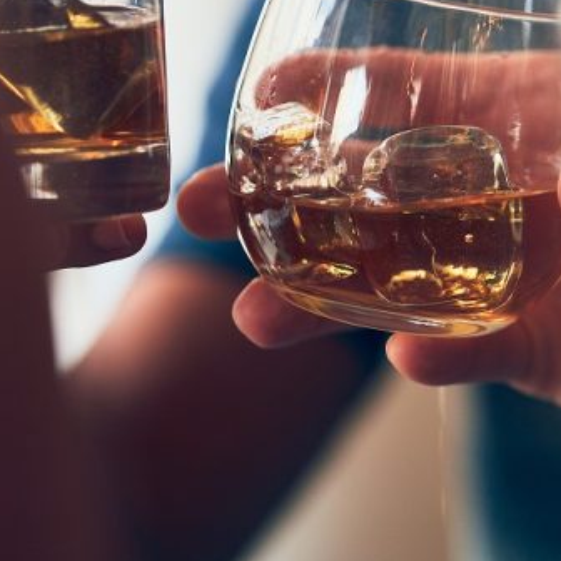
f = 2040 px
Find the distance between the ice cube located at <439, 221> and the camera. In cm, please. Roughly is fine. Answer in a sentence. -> From where the picture was taken, the ice cube located at <439, 221> is about 44 cm away.
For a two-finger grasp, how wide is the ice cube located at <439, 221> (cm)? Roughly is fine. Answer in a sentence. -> From the image, the width of the ice cube located at <439, 221> is estimated at 4 cm.
